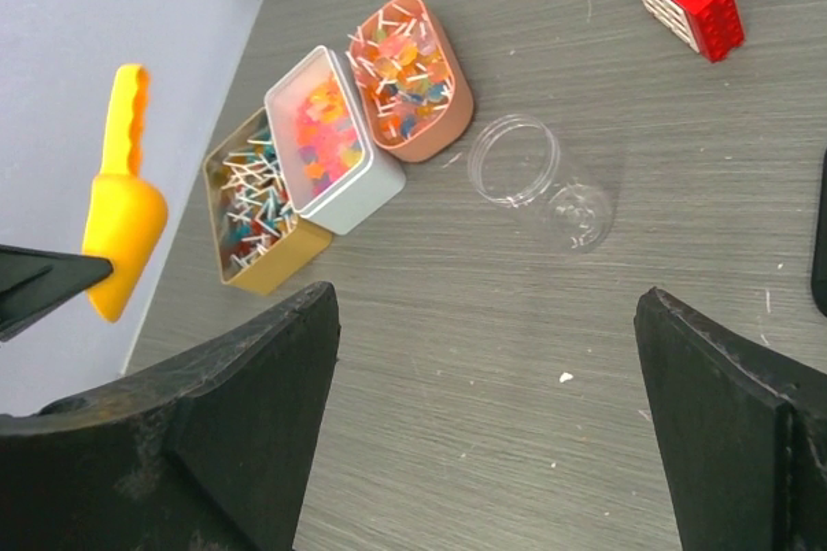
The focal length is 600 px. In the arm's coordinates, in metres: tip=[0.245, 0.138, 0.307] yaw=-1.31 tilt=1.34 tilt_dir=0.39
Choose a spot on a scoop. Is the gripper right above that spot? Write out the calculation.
Scoop: pixel (126, 207)
Going straight down, the gripper lands at: (715, 422)
Error right in the picture ≈ -0.351 m
Error up in the picture ≈ 0.150 m
Picture right, in the arm's axes = (cos(yaw), sin(yaw)) = (cos(-1.31), sin(-1.31)) = (0.258, -0.966)
Picture up, in the arm's axes = (-sin(yaw), cos(yaw)) = (0.966, 0.258)
Move = error right * picture right + error up * picture up = -0.351 * (0.258, -0.966) + 0.150 * (0.966, 0.258) = (0.054, 0.378) m
Goal = tip + move = (0.245, 0.138) + (0.054, 0.378) = (0.299, 0.516) m
Length of the move = sqrt(0.054^2 + 0.378^2) = 0.382 m
Lined up (within 0.02 m)? 0.382 >= 0.02, so no
